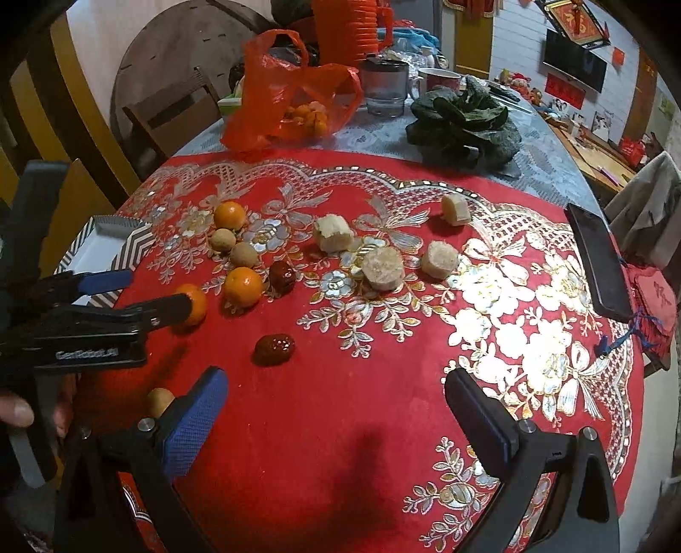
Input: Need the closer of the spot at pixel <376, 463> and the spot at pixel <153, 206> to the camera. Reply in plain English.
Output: It's the spot at pixel <376, 463>.
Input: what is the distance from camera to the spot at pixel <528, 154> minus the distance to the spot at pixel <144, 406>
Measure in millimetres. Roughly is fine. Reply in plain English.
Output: Roughly 141 millimeters farther from the camera.
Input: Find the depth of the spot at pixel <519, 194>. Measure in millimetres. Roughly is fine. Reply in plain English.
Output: That's 251 millimeters.
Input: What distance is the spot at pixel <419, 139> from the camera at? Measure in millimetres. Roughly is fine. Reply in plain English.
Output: 313 millimeters from the camera.
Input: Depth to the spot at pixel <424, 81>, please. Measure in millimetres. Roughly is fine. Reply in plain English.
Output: That's 338 millimeters.
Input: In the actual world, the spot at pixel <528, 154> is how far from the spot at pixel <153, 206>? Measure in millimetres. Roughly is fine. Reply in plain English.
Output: Around 629 millimeters, point to point.
